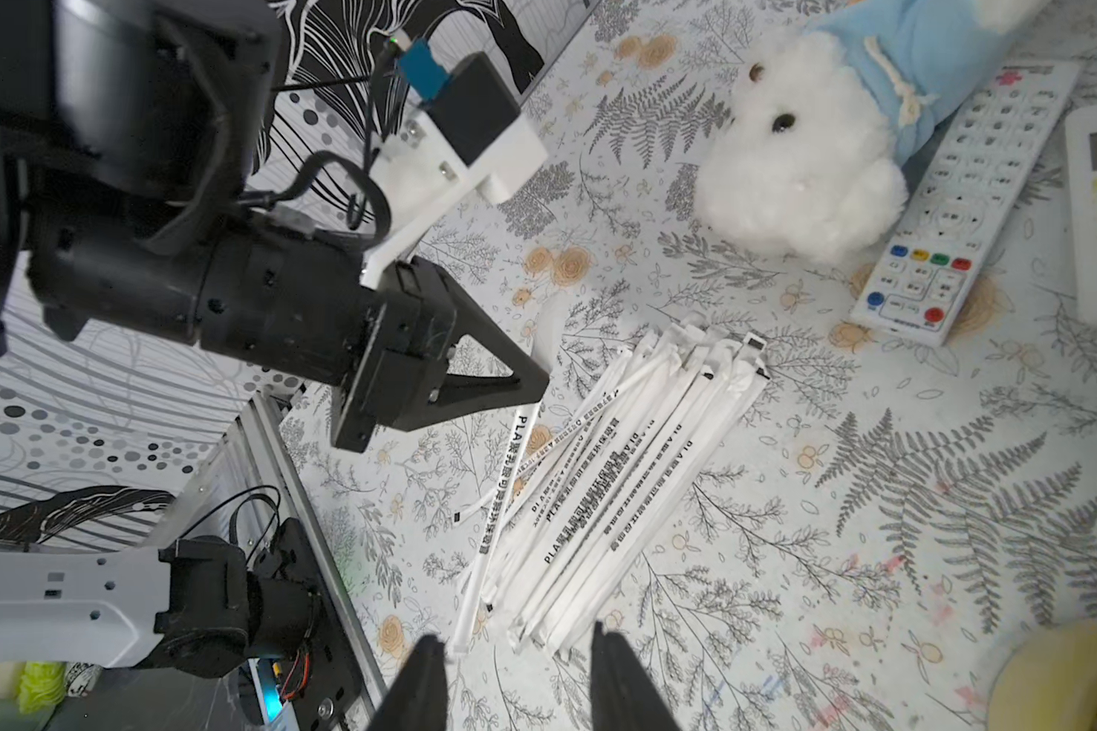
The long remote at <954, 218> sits 30.1cm from the camera.
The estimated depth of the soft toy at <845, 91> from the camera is 28.7cm.
